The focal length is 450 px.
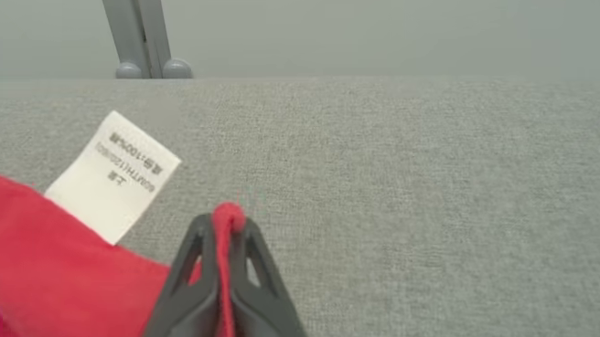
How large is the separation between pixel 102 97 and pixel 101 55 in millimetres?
351

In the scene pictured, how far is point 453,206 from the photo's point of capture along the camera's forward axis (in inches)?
8.34

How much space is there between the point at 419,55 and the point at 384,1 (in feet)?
0.283

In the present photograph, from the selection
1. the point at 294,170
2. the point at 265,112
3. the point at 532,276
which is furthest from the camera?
the point at 265,112

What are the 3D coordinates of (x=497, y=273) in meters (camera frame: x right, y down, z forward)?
(0.073, 0.040, 0.185)

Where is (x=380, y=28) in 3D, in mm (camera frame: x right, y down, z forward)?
(95, -171, 590)

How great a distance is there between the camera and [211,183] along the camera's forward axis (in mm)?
215

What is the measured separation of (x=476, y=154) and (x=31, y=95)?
28.7cm

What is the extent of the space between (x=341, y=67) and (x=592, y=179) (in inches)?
16.48

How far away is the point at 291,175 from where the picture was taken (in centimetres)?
22.3

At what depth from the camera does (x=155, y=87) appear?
0.309 metres

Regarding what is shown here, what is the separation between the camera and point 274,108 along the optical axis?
0.280m

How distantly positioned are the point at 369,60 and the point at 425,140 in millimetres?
385

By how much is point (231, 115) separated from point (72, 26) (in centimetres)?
43.0

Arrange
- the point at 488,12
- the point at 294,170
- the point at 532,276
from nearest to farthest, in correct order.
the point at 532,276 → the point at 294,170 → the point at 488,12

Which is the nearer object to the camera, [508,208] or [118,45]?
[508,208]

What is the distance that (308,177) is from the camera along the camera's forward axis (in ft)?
0.729

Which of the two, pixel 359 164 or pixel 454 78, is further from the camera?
pixel 454 78

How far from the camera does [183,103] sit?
28.2 centimetres

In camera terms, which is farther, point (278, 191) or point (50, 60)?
point (50, 60)

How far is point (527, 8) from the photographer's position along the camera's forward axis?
0.578 m

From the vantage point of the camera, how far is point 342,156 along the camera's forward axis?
0.238 meters

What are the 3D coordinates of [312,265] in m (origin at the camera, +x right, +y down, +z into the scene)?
(0.005, 0.038, 0.181)
